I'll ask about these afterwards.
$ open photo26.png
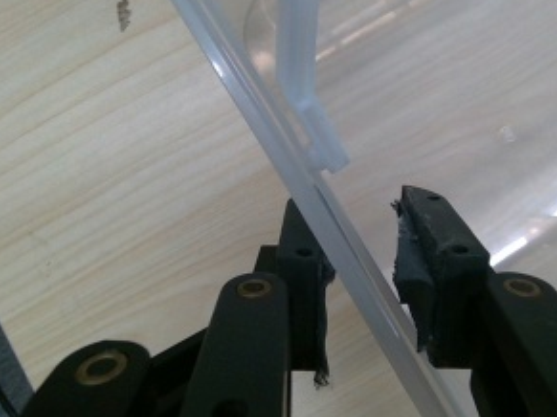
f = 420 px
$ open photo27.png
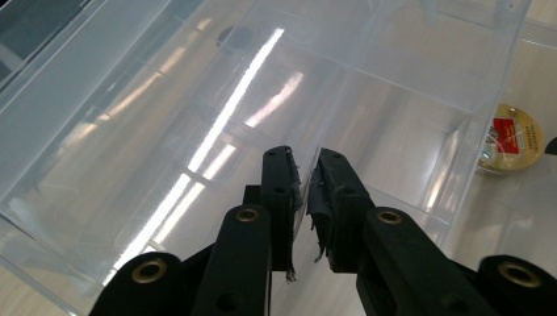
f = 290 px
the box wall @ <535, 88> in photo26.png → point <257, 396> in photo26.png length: 7 in
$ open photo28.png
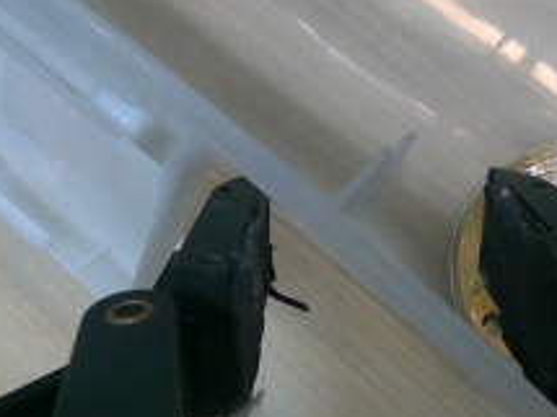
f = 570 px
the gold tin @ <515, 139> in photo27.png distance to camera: 10 in
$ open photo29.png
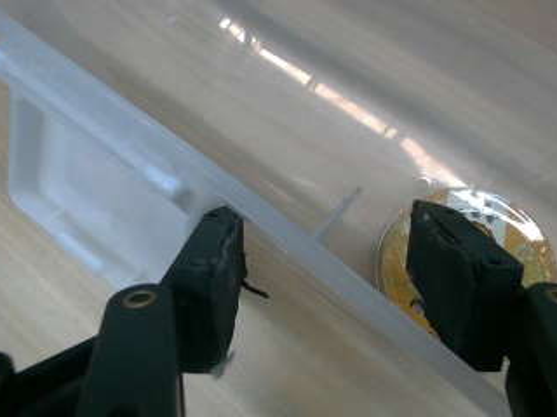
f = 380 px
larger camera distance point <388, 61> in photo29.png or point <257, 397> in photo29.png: point <388, 61> in photo29.png
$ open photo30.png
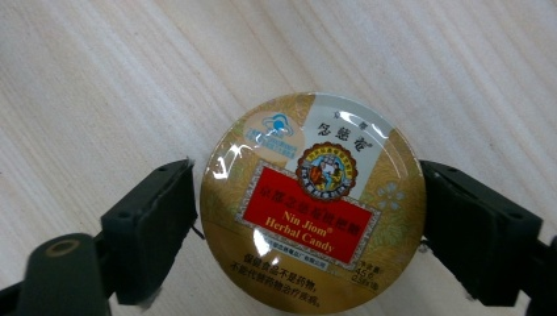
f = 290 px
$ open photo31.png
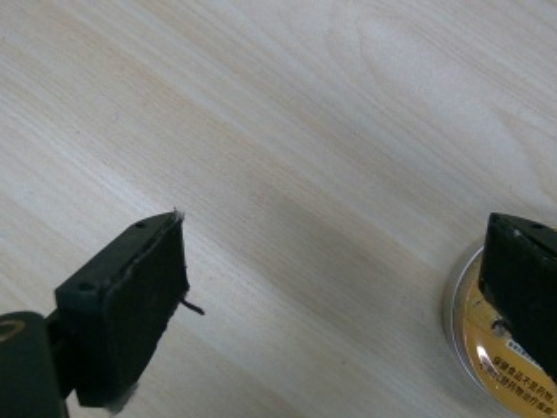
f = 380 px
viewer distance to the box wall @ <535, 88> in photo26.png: 6 in
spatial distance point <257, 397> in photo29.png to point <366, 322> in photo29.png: 2 in
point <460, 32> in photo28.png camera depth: 7 in
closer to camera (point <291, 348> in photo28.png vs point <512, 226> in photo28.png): point <512, 226> in photo28.png
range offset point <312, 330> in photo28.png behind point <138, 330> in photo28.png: 4 in
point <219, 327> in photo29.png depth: 3 in
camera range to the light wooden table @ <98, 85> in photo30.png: 4 in
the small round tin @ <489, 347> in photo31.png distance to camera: 5 in
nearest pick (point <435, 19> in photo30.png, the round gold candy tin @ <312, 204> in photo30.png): the round gold candy tin @ <312, 204> in photo30.png
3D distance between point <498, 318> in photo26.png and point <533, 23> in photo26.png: 6 in
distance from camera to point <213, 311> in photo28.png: 3 in
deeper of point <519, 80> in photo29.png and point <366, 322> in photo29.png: point <519, 80> in photo29.png
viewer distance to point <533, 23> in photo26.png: 6 in
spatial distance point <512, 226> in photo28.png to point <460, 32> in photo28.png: 5 in
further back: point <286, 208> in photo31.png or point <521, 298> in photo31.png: point <286, 208> in photo31.png
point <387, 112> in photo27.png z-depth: 12 in
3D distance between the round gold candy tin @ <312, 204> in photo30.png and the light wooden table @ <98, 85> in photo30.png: 4 in
